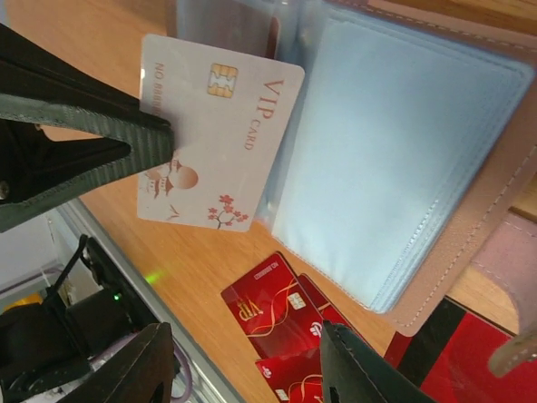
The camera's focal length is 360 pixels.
Tell me how to nudge the arm so it's aiming right at the card holder @ (408, 108).
=> Shift it 45 millimeters to the right and 56 millimeters up.
What lateral offset separates the white credit card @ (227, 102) from the gripper's fingertips?
=> My estimate is 7 millimeters to the left.
Along the gripper's forward direction, how far do the fingertips have left to the card holder @ (408, 108)?
=> About 32 millimeters, forward only.
